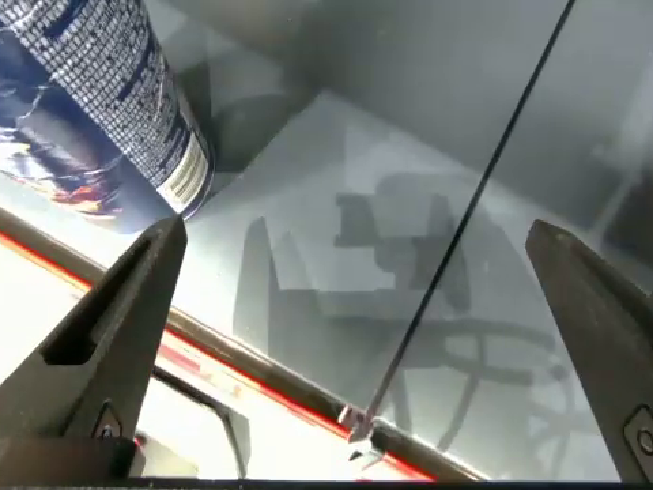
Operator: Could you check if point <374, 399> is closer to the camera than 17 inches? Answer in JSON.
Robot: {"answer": true}
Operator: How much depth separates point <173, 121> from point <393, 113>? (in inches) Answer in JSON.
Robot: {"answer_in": 3.0}
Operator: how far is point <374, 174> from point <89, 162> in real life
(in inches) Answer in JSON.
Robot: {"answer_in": 5.1}
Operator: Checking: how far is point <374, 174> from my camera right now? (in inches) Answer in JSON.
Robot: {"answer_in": 8.6}
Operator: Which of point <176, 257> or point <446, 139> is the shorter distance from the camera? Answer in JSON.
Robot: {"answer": "point <176, 257>"}
